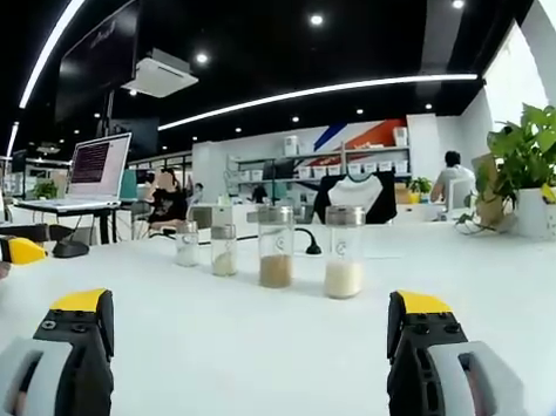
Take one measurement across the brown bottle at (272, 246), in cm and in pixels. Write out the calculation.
Real span ≈ 5.2 cm
Opposite edges: (258, 246), (293, 246)
Apparent span = 293 − 258 = 35 px
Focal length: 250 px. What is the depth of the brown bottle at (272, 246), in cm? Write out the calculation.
Distance = focal length × real span / apparent span = 250 × 5.2 / 35 = 37.1 cm
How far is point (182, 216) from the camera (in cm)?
251.7
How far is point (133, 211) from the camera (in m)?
2.344
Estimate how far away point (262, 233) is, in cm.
36.4
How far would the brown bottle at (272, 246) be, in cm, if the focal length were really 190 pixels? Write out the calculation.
Distance = focal length × real span / apparent span = 190 × 5.2 / 35 = 28.2 cm
